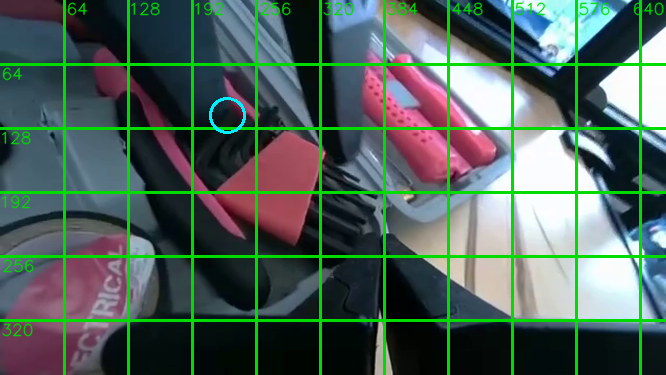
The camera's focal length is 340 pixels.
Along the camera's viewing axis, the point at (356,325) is 3.5 cm out.
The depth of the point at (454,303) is 6.2 cm.
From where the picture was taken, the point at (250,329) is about 3.5 cm away.
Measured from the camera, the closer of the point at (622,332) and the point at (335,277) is the point at (622,332).
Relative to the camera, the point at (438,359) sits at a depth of 5.3 cm.
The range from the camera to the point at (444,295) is 6.5 cm.
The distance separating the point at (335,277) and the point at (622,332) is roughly 5.0 cm.
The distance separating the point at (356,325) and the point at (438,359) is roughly 2.7 cm.
